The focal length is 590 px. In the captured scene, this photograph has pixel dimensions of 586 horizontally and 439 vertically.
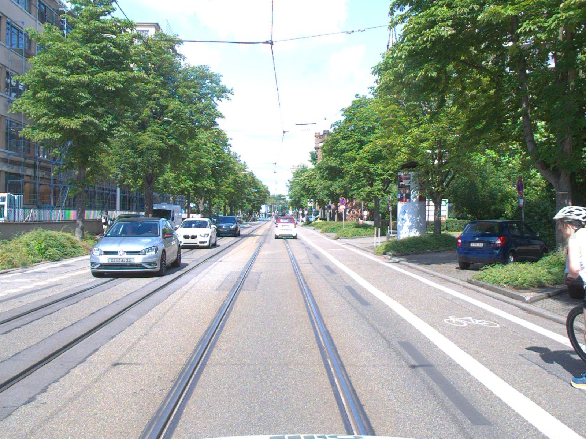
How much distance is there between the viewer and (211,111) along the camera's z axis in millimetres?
37238

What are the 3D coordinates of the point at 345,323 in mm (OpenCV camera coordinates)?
(766, 1434, 8586)

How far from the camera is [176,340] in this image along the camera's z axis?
7222 millimetres

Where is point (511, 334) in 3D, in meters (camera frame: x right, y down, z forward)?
(2.99, 1.50, 8.16)

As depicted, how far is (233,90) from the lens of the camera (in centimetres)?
3963

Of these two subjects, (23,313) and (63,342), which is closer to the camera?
(63,342)

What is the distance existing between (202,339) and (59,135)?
19.1 metres

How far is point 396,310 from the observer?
9.88m

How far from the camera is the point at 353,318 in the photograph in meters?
8.98

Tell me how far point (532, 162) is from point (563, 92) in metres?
2.05

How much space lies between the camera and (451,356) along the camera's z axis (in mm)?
6704

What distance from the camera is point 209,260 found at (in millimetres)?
20357

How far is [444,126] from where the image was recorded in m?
30.5

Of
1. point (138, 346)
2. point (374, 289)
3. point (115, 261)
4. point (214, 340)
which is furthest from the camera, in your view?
point (115, 261)

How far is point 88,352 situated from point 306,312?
373 centimetres

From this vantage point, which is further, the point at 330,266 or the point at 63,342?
the point at 330,266

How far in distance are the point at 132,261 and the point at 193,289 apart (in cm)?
292

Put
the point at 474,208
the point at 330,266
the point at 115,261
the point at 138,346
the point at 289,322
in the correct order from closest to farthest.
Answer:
the point at 138,346
the point at 289,322
the point at 115,261
the point at 330,266
the point at 474,208

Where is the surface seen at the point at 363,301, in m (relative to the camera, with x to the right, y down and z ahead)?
(1.29, 1.43, 10.85)

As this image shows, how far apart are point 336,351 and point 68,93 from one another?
20.6 m

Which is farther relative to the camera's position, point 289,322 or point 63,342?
point 289,322

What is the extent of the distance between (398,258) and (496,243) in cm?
651

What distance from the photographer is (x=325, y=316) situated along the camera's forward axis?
30.0 feet
